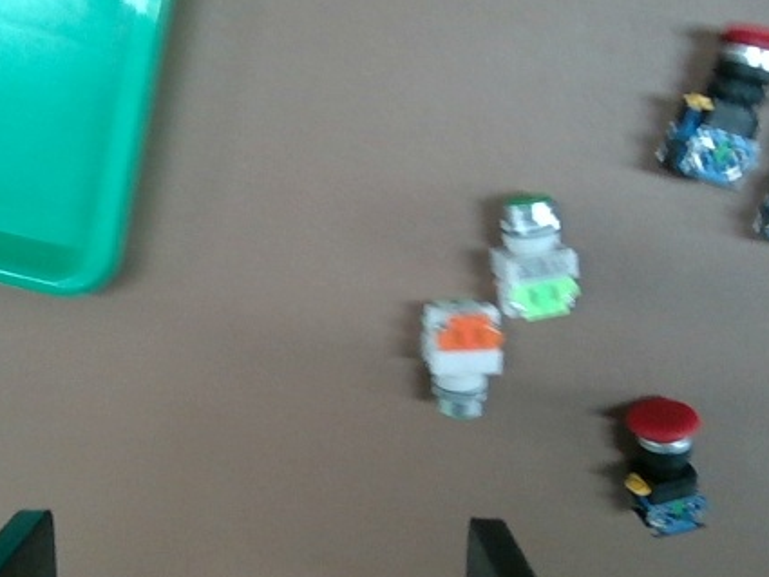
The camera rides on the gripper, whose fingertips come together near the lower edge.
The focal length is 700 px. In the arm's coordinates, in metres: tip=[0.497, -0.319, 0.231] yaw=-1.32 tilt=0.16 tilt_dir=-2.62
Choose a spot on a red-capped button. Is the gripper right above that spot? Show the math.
Red-capped button: at (659, 420)
Where the gripper would land: (268, 302)
Gap right in the picture ≈ 0.223 m
Gap up in the picture ≈ -0.073 m
Picture right, in the arm's axes = (cos(yaw), sin(yaw)) = (cos(-1.32), sin(-1.32)) = (0.248, -0.969)
Picture up, in the arm's axes = (-sin(yaw), cos(yaw)) = (0.969, 0.248)
Move = gap right × picture right + gap up × picture up = 0.223 × (0.248, -0.969) + (-0.073) × (0.969, 0.248) = (-0.015, -0.234) m
New position = tip + move = (0.497, -0.319) + (-0.015, -0.234) = (0.482, -0.553) m
Distance to move = √((-0.015)² + (-0.234)²) = 0.234 m
Lined up (within 0.02 m)? 0.234 ≥ 0.02, so no
